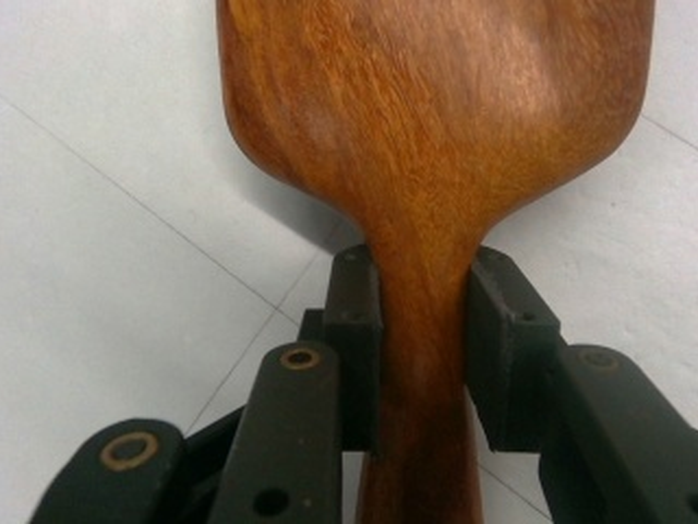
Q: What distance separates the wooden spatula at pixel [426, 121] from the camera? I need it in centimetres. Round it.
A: around 8 centimetres
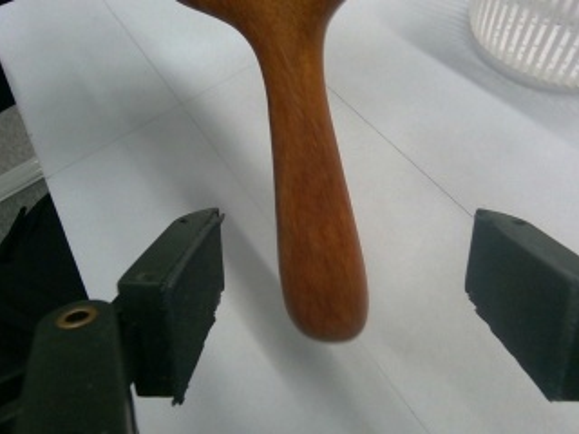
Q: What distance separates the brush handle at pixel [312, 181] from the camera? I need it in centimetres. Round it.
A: around 12 centimetres
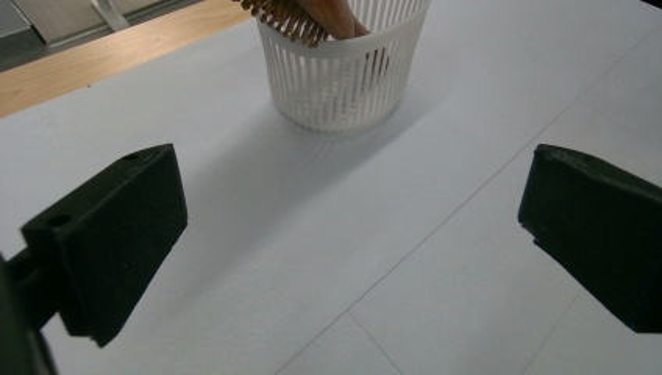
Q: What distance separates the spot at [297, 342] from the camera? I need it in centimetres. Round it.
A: around 20 centimetres
